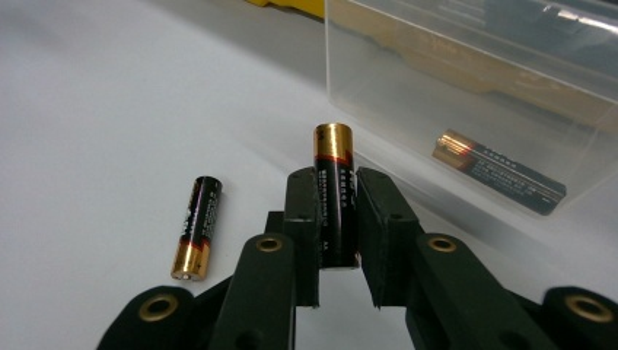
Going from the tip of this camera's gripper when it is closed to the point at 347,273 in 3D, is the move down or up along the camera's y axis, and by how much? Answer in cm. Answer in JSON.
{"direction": "down", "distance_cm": 3.4}

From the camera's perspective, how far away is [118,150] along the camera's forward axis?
186mm

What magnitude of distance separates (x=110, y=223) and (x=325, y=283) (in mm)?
112

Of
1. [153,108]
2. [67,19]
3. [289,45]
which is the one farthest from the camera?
[67,19]

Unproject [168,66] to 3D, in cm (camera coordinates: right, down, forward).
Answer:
(-10.2, -8.0, 23.0)

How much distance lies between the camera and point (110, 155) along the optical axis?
18.5cm

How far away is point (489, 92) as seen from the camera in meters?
0.20

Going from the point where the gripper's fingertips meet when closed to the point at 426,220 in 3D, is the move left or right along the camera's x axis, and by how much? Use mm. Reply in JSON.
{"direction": "right", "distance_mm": 48}

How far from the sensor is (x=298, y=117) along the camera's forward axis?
0.636ft

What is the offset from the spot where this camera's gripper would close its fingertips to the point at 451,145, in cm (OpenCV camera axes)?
(5.0, -2.1, 1.7)

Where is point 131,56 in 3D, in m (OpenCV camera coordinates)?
(-0.134, -0.092, 0.240)

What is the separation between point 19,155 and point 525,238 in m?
0.28

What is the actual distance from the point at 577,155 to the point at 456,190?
0.07 meters

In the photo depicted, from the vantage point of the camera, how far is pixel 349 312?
130mm

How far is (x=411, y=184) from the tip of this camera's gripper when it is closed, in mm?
68

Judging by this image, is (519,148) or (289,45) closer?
(519,148)

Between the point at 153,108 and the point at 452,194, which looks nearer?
the point at 452,194

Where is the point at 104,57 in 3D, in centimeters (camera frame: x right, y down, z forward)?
(-15.6, -9.1, 24.1)

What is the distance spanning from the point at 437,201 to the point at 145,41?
24.7 centimetres

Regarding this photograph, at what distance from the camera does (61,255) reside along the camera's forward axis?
0.15 m

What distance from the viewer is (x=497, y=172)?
0.399 feet

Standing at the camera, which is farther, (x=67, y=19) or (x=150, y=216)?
(x=67, y=19)

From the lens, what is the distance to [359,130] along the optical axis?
0.607 feet

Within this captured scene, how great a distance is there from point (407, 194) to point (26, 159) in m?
0.22

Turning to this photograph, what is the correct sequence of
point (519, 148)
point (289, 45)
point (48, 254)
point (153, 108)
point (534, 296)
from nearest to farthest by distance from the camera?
1. point (534, 296)
2. point (48, 254)
3. point (519, 148)
4. point (153, 108)
5. point (289, 45)

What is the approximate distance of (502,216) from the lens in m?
0.15

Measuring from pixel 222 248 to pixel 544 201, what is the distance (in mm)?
134
